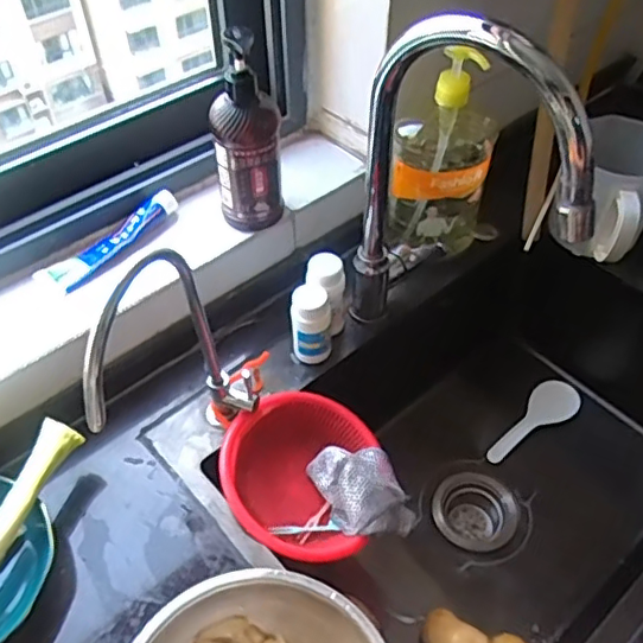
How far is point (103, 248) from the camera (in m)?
0.71
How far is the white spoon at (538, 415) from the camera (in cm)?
92.5
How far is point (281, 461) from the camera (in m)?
0.64
